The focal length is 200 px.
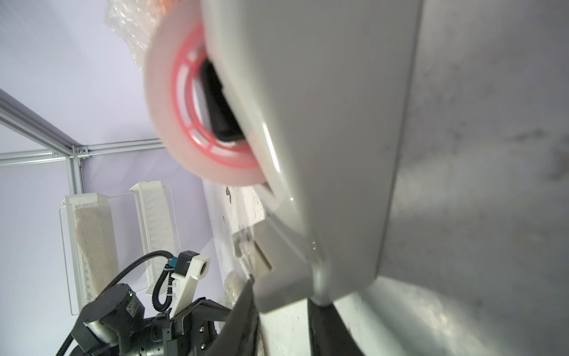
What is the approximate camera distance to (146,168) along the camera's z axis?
78.4cm

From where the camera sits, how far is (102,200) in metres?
0.641

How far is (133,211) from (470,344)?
2.969 ft

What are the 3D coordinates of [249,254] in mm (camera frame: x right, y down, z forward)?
(-13, 30, 82)

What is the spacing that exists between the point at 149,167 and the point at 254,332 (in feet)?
2.877

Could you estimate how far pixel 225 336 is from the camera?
0.206 ft

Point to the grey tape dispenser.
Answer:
(322, 122)

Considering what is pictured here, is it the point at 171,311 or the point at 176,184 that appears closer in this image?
the point at 171,311

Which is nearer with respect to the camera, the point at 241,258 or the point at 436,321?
the point at 436,321

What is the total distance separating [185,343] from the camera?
29.5 centimetres

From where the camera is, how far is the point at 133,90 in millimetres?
501

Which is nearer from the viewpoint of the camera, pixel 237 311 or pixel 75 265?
pixel 237 311

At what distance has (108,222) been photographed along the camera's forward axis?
0.652 meters

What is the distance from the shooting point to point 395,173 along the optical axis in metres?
0.062

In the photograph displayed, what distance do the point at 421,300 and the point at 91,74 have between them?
24.49 inches

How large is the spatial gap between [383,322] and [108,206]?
33.94 inches

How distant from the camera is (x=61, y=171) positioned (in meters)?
0.676

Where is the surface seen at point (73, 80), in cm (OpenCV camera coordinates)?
(-44.6, -19.1, 42.8)
